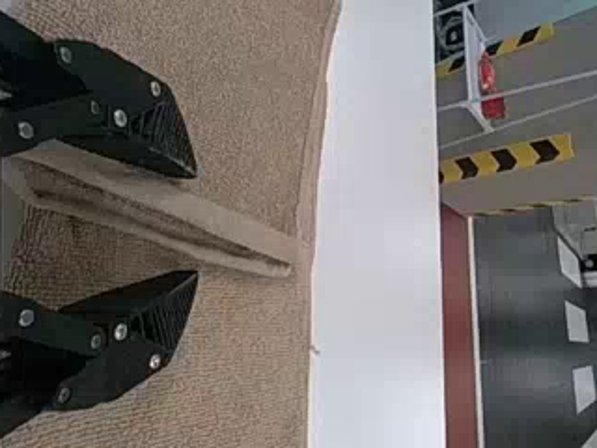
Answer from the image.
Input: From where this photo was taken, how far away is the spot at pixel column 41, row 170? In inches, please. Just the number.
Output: 6.6
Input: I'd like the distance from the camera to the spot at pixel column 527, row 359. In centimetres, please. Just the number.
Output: 351.7
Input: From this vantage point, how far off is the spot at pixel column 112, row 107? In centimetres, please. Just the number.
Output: 14.3
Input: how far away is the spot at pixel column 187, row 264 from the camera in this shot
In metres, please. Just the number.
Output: 0.210
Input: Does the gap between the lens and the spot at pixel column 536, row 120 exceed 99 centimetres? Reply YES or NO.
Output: YES
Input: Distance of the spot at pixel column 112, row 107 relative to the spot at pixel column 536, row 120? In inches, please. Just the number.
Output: 83.3
